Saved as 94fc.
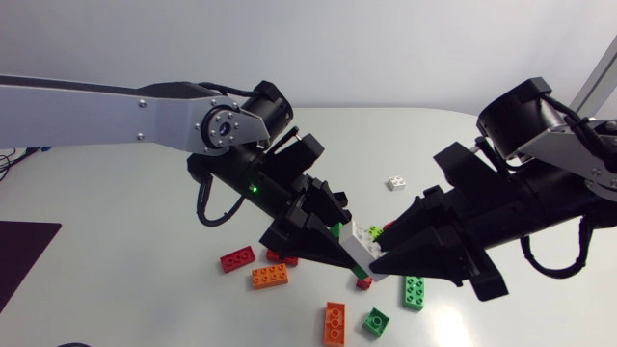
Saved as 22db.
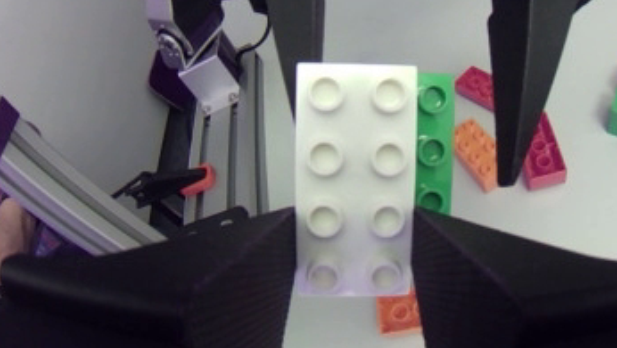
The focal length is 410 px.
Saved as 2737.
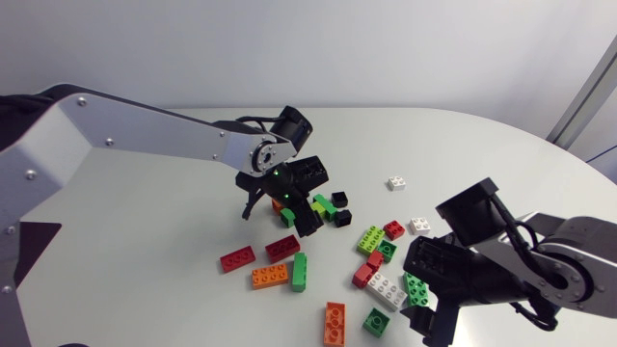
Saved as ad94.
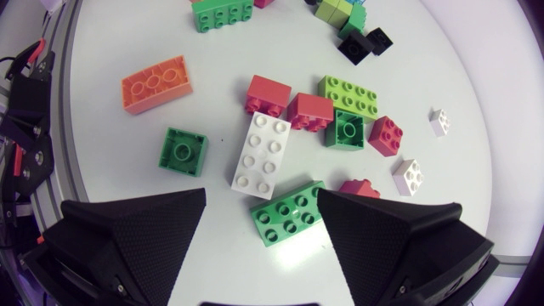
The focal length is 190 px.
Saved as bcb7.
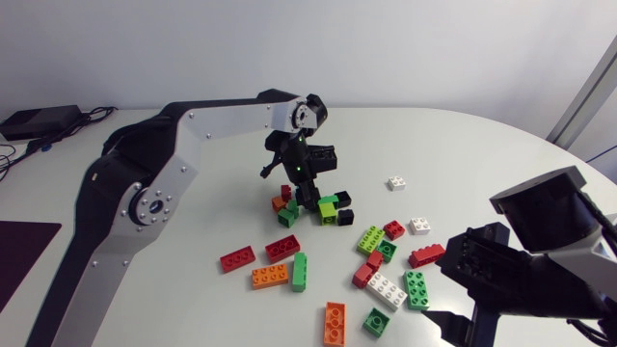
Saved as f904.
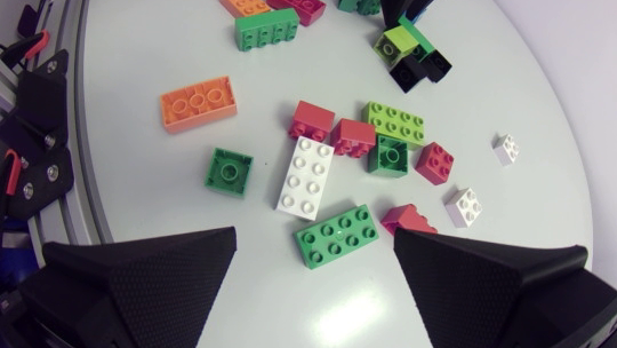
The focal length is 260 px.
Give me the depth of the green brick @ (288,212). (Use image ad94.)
139 mm.
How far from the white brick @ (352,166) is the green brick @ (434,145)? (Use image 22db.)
29 mm.
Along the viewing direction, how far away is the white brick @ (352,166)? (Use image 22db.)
107 mm.
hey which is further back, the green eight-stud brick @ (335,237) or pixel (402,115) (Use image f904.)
Pixel (402,115).
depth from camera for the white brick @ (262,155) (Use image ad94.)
146 mm.
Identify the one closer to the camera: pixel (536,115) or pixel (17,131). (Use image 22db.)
Pixel (536,115).
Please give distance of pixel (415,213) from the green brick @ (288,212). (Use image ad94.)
102 mm.
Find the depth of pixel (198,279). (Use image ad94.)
135 mm.
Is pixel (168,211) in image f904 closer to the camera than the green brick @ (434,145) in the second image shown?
No.
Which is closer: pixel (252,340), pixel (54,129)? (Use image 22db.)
Pixel (252,340).
